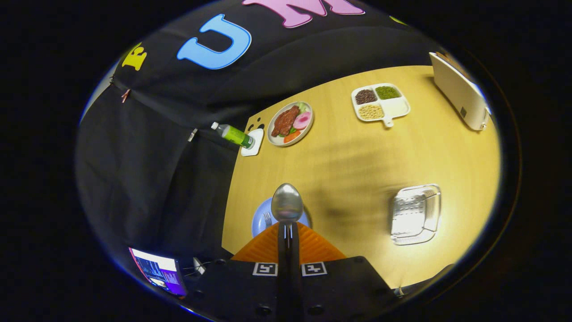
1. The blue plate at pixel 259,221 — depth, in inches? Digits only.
16.5
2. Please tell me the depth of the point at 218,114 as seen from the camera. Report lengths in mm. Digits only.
794
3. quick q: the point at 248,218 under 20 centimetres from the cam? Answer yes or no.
No.
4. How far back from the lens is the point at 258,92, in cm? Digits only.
62.0
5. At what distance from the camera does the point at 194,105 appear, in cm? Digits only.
68.0
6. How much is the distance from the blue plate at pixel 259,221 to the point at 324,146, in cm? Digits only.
32.2
